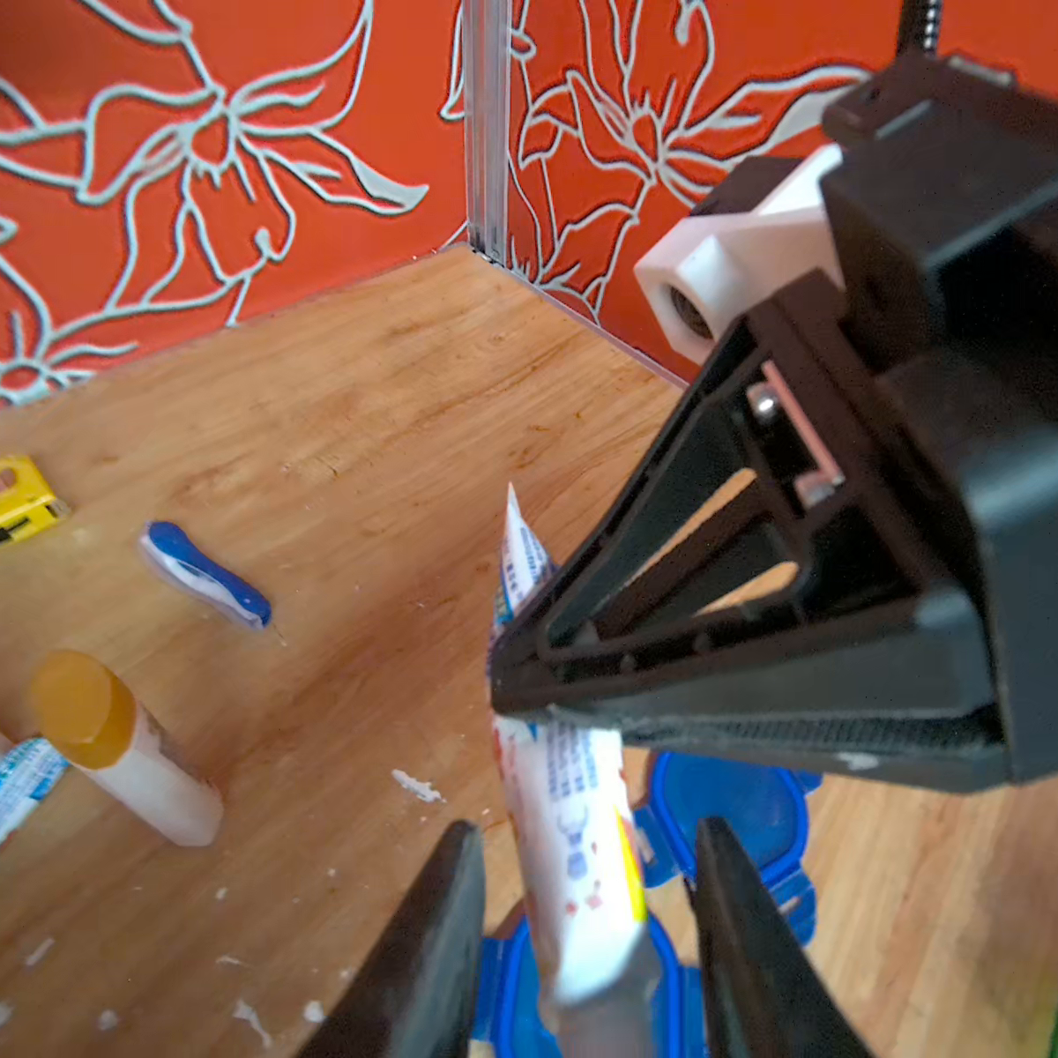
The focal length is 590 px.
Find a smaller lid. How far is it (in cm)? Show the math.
Pixel: (80, 699)
Opposite edges: (37, 670), (128, 748)
Size in the image = sqrt((128 - 37)^2 + (748 - 670)^2) = 120 px
Physical size ≈ 4.0 cm
Distance from the camera = focal length * physical size / size in the image = 590 * 4.0 / 120 = 19.7 cm
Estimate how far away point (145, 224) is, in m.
0.473
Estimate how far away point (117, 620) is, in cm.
34.6
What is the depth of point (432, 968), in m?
0.069
